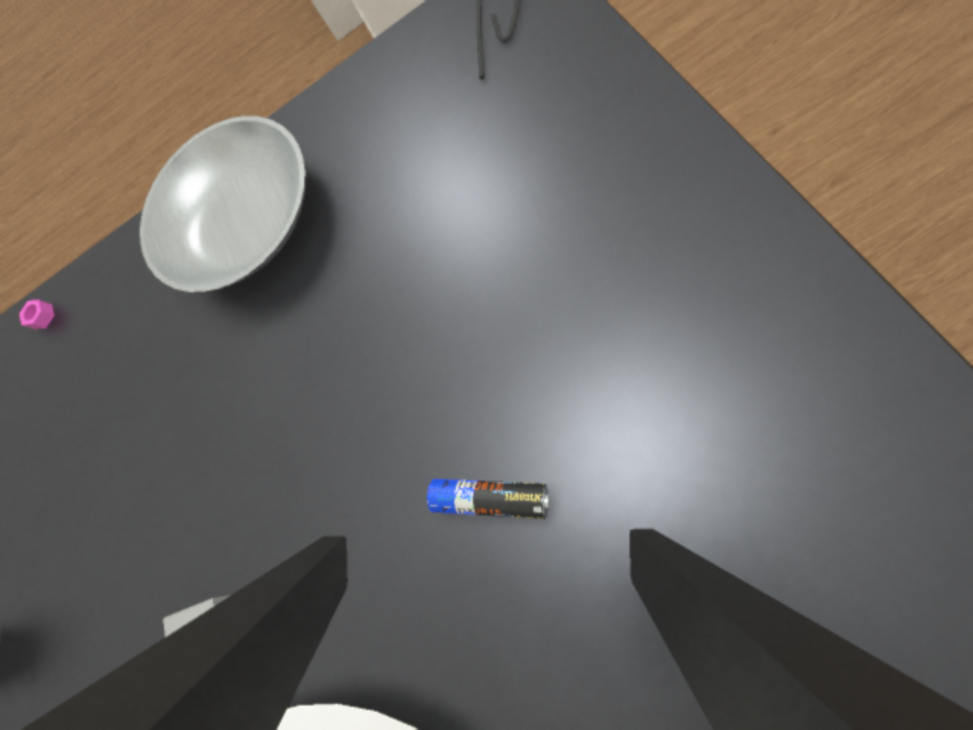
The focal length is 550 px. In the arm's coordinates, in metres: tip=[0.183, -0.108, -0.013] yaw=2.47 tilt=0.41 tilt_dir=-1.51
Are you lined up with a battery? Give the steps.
Battery: pixel (488, 498)
Spot straight below the gripper: (540, 546)
Error right in the image ≈ -0.018 m
Error up in the image ≈ 0.021 m
Image right, in the arm's axes = (cos(yaw), sin(yaw)) = (cos(2.47), sin(2.47)) = (-0.783, 0.622)
Image up, in the arm's axes = (-sin(yaw), cos(yaw)) = (-0.622, -0.783)
Move = error right × image right + error up × image up = -0.018 × (-0.783, 0.622) + 0.021 × (-0.622, -0.783) = (0.001, -0.028) m
Goal = tip + move = (0.183, -0.108) + (0.001, -0.028) = (0.184, -0.136) m
Length of the move = √(0.001² + (-0.028)²) = 0.028 m
Lined up (within 0.02 m)? 0.028 ≥ 0.02, so no
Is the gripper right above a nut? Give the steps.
Nut: pixel (37, 314)
Spot straight below the gripper: (540, 546)
Error right in the image ≈ -0.310 m
Error up in the image ≈ 0.144 m
Image right, in the arm's axes = (cos(yaw), sin(yaw)) = (cos(2.47), sin(2.47)) = (-0.783, 0.622)
Image up, in the arm's axes = (-sin(yaw), cos(yaw)) = (-0.622, -0.783)
Move = error right × image right + error up × image up = -0.310 × (-0.783, 0.622) + 0.144 × (-0.622, -0.783) = (0.153, -0.306) m
Goal = tip + move = (0.183, -0.108) + (0.153, -0.306) = (0.336, -0.414) m
Length of the move = √(0.153² + (-0.306)²) = 0.342 m
Lined up (within 0.02 m)? 0.342 ≥ 0.02, so no
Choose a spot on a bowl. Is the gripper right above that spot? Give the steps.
Bowl: pixel (222, 204)
Spot straight below the gripper: (540, 546)
Error right in the image ≈ -0.182 m
Error up in the image ≈ 0.198 m
Image right, in the arm's axes = (cos(yaw), sin(yaw)) = (cos(2.47), sin(2.47)) = (-0.783, 0.622)
Image up, in the arm's axes = (-sin(yaw), cos(yaw)) = (-0.622, -0.783)
Move = error right × image right + error up × image up = -0.182 × (-0.783, 0.622) + 0.198 × (-0.622, -0.783) = (0.019, -0.268) m
Goal = tip + move = (0.183, -0.108) + (0.019, -0.268) = (0.202, -0.376) m
Length of the move = √(0.019² + (-0.268)²) = 0.269 m
Lined up (within 0.02 m)? 0.269 ≥ 0.02, so no
